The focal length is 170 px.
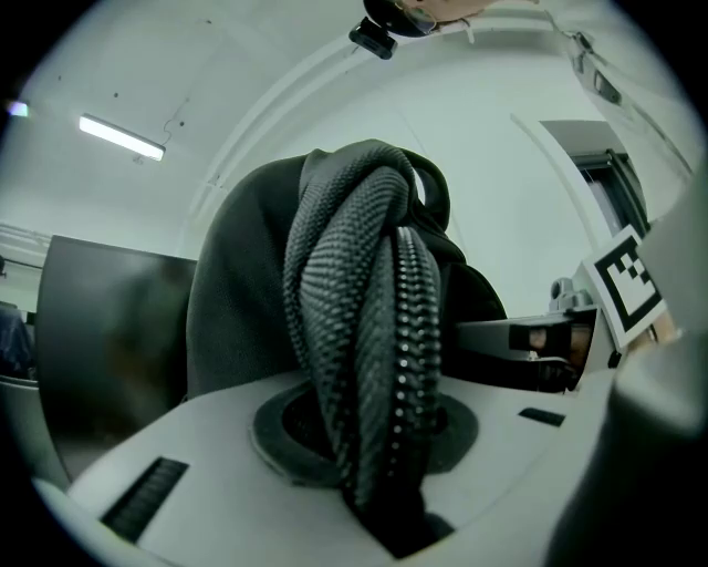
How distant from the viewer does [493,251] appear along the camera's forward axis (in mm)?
465

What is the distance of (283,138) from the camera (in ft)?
4.742

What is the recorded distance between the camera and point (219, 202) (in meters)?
1.834

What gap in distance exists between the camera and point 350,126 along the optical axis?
919mm

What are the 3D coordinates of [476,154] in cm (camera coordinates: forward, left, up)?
(51.1, -50.6, 54.3)

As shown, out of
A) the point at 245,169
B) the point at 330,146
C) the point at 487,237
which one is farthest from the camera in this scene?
the point at 245,169

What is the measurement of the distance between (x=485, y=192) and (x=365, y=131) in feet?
2.692

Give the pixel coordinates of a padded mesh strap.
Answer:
(354,333)

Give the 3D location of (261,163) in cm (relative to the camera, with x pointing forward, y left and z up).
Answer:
(159.9, 114.1, 143.7)

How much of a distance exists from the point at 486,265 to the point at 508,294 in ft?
0.391

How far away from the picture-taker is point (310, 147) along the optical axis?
110.2cm

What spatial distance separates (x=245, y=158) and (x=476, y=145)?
6.971 feet

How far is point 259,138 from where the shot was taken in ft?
3.871

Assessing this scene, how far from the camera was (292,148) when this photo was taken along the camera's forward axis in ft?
4.154

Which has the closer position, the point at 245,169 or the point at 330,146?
the point at 330,146

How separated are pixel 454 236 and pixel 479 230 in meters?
0.094

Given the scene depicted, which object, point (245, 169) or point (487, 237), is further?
point (245, 169)

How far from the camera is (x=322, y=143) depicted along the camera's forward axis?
1035 millimetres
